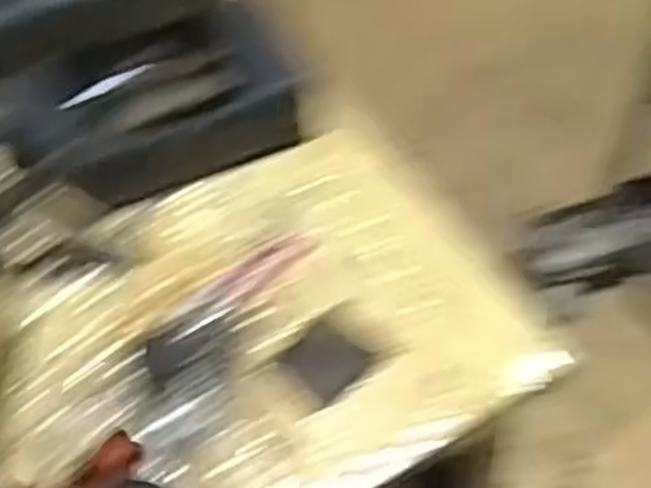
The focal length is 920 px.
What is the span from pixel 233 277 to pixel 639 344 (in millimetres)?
624

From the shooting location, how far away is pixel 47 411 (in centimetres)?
55.2

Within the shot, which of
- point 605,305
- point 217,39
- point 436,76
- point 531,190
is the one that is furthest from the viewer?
point 436,76

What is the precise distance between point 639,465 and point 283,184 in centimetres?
61.0

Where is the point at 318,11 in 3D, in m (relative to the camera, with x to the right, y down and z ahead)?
(-0.011, -0.384, 1.524)

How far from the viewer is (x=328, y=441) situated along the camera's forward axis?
540mm

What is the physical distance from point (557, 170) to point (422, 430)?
0.90m

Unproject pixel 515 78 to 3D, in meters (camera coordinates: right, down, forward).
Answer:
(0.301, -0.262, 1.470)

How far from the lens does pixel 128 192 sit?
0.65m

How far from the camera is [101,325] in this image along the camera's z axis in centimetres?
59.1

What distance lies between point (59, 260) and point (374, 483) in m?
0.26

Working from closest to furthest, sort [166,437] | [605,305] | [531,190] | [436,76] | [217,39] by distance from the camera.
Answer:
[166,437] → [217,39] → [605,305] → [531,190] → [436,76]

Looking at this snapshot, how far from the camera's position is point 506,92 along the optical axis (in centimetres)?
146.7

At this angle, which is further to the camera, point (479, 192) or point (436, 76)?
point (436, 76)

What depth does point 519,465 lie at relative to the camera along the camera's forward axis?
3.450ft

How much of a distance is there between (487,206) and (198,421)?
0.87 m

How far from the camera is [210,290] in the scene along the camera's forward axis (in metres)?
0.60

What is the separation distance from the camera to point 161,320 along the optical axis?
59.2 cm

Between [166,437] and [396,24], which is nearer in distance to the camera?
[166,437]

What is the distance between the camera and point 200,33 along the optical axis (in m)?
0.67

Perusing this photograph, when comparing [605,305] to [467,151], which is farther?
[467,151]

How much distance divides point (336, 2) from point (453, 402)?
3.605ft

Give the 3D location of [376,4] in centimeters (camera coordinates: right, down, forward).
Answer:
(8.5, -39.6, 153.1)
